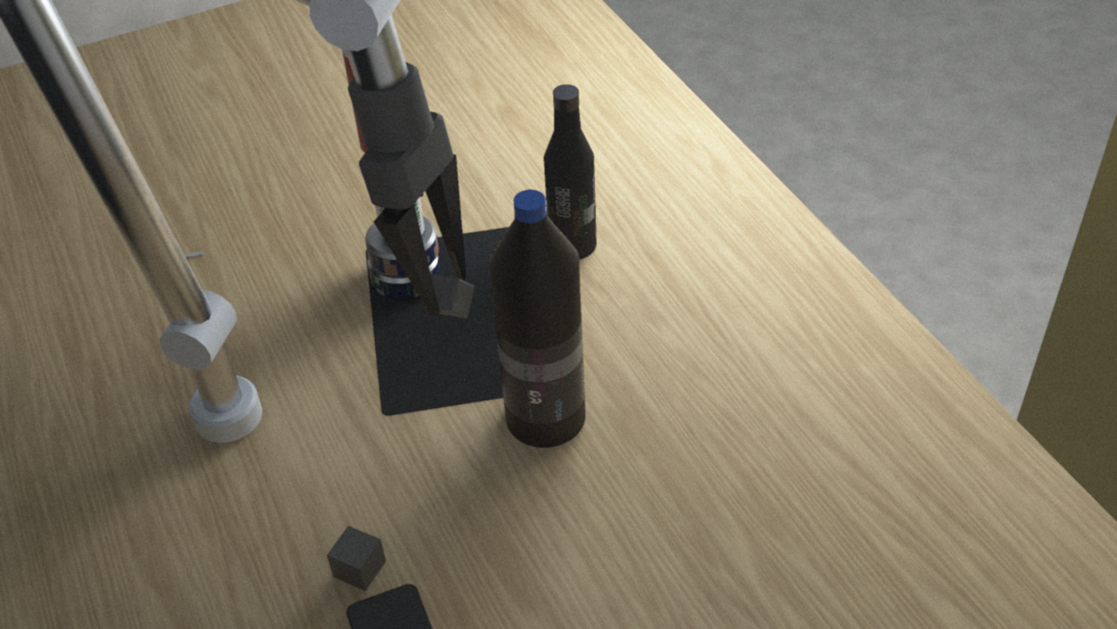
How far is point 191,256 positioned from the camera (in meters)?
1.627

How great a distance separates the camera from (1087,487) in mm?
2348

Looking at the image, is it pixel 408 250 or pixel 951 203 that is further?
pixel 951 203

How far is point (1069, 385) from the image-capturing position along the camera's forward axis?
7.317 ft

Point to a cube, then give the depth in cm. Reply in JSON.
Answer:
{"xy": [357, 558], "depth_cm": 125.5}

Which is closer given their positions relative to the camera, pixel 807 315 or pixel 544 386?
pixel 544 386

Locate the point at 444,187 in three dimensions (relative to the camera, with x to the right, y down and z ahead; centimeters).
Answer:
(-10.1, -11.3, 114.6)

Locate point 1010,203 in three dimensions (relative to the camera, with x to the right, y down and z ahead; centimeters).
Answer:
(106.9, -26.1, 306.1)

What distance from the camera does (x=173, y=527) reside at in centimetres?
133.7

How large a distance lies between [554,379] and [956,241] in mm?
1914

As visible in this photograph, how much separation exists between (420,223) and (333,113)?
1.288ft

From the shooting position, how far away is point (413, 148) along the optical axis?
3.531 ft

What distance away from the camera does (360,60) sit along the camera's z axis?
1.026 m

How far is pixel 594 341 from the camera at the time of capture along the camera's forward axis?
149.8 cm

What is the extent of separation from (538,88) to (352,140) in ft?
0.912

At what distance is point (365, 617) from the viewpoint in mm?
1243

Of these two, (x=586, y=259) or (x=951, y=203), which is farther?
(x=951, y=203)

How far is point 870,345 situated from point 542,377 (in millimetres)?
409
